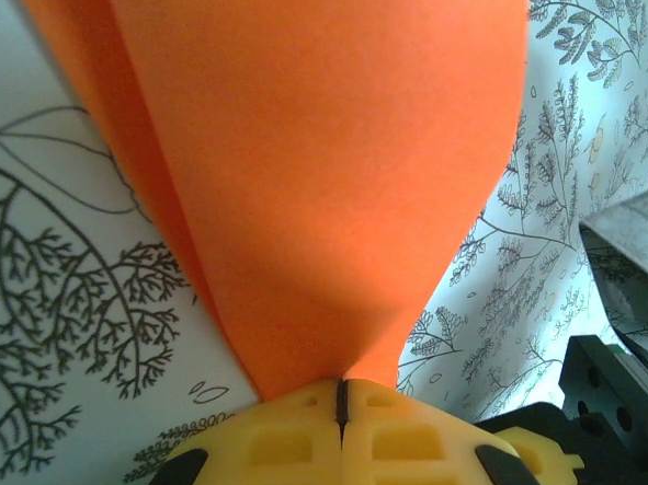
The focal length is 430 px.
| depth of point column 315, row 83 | 6.5 centimeters. |
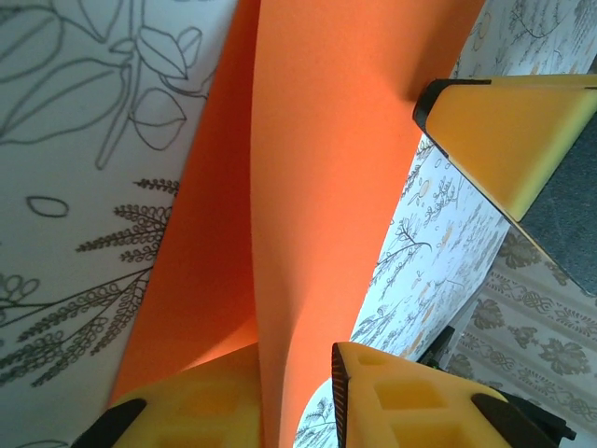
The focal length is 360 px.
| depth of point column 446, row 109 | 10.6 centimeters. |
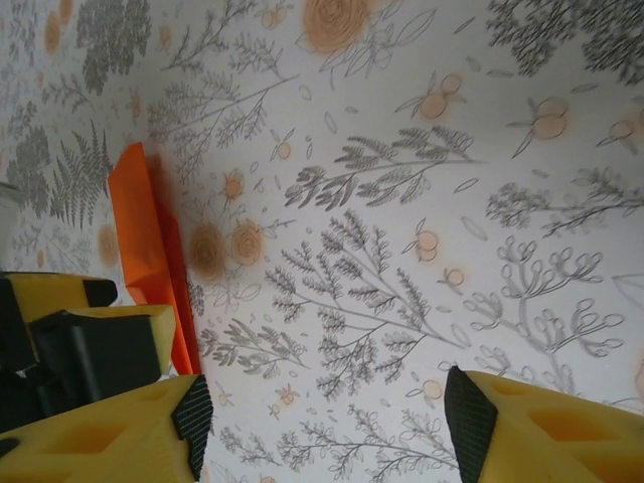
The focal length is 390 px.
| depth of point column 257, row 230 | 24.4 centimeters. |
